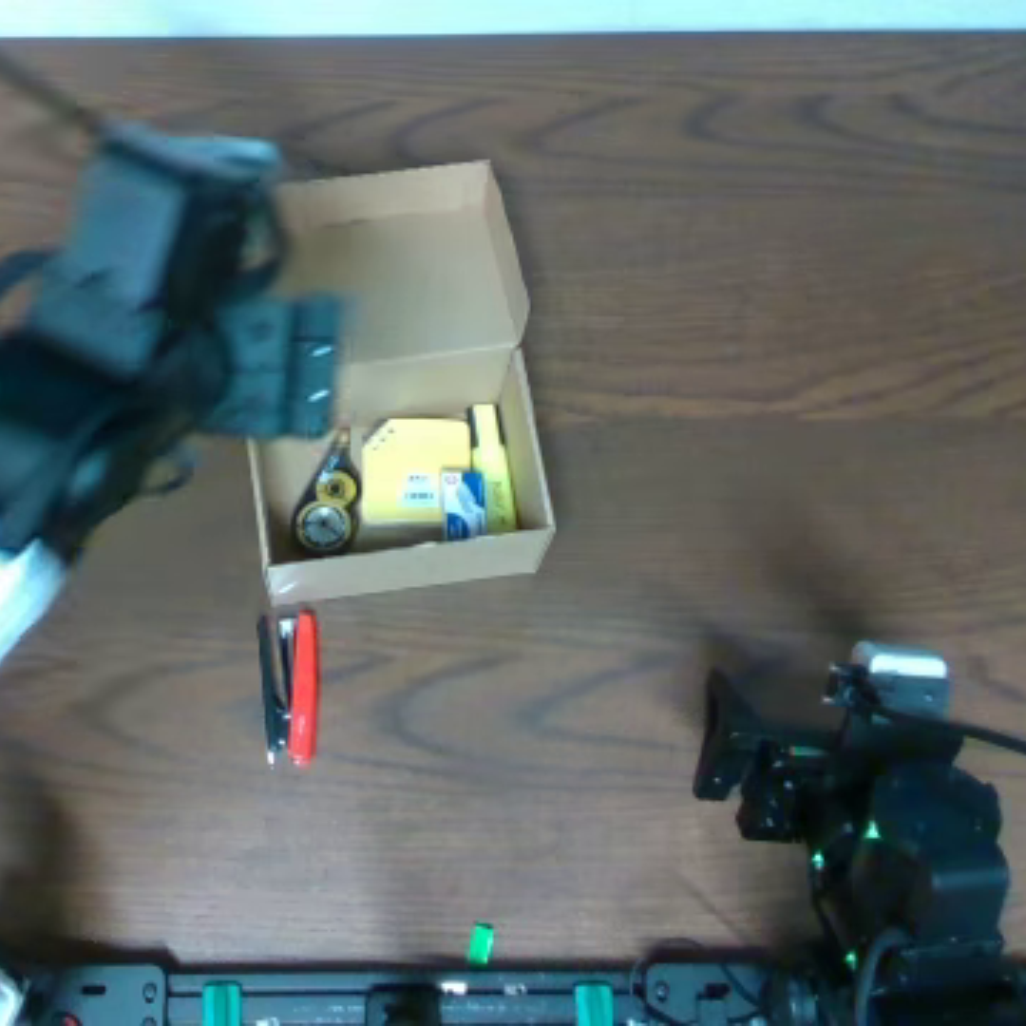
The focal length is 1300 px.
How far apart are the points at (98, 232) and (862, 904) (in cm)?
49.7
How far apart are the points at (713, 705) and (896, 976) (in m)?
0.21
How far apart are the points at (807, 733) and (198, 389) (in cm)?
41.0
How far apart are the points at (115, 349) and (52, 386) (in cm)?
4.3
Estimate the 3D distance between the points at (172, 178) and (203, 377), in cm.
11.1
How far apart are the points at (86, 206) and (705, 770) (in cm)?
48.9
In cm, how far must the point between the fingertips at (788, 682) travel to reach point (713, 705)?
5.6
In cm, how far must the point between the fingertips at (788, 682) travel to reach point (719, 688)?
6.1
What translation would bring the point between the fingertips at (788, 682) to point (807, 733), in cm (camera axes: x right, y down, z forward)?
-1.7, 1.8, -8.5
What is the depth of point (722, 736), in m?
0.73
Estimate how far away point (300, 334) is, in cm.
60.3
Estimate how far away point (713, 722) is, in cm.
78.4
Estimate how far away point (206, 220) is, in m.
0.47
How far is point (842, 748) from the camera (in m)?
0.72
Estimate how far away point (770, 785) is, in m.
0.72
